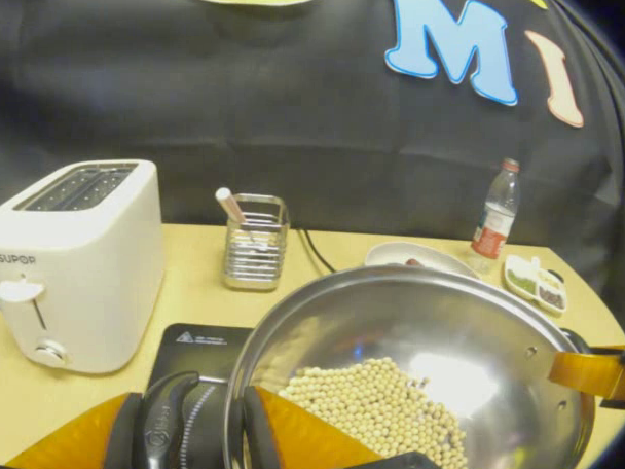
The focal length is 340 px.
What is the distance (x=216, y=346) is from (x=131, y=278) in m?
0.103

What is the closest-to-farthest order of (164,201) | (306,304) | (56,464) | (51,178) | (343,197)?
(56,464), (306,304), (51,178), (164,201), (343,197)

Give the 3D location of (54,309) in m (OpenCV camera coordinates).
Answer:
(-0.187, 0.065, 0.183)

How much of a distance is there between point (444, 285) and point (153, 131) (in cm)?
48.6

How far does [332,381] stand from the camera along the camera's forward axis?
23.0cm

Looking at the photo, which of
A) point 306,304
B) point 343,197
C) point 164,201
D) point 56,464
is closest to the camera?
point 56,464

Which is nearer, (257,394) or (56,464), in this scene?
(56,464)

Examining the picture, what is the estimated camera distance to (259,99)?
50.6 centimetres

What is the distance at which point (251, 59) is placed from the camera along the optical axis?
1.535 feet

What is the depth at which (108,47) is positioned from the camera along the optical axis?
0.373 meters

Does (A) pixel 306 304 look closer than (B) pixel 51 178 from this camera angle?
Yes

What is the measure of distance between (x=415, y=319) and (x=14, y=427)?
0.375 metres

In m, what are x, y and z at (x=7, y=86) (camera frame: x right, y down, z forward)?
(-0.473, -0.313, 0.323)

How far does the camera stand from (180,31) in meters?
0.405

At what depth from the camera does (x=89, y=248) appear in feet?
0.601

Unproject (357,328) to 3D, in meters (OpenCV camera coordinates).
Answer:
(0.041, 0.084, 0.260)

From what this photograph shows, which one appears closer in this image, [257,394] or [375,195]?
[257,394]

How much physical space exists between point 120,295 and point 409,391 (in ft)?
0.855

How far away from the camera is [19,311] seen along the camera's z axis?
170 millimetres

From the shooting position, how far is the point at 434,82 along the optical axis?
577mm

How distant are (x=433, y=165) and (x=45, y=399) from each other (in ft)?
2.490

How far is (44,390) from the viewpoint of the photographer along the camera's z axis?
198mm

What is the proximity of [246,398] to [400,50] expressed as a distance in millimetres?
663
